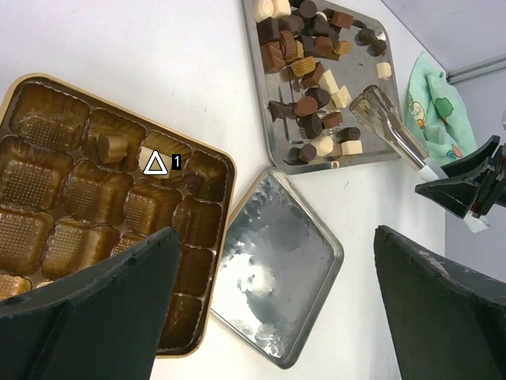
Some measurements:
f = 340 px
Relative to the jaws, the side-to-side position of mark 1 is 4.2 inches to the left.
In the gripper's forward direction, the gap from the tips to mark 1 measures 5.2 inches.
